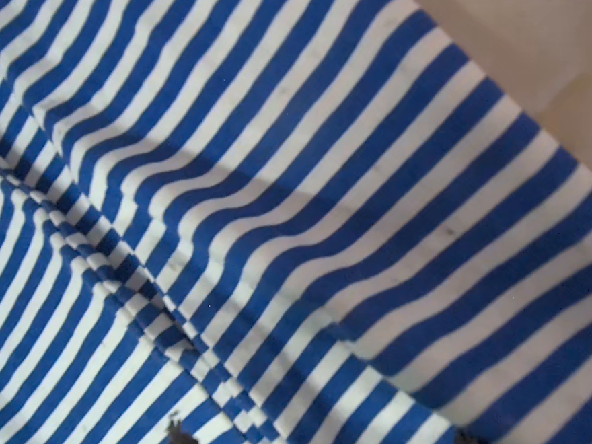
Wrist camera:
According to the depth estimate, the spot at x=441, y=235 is 9.8 cm from the camera.
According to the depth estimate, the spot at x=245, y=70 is 11.0 cm from the camera.
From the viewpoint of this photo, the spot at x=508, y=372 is 9.0 cm away.
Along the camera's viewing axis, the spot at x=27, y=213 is 15.2 cm out.
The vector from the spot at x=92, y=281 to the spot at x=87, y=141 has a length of 4.2 cm.
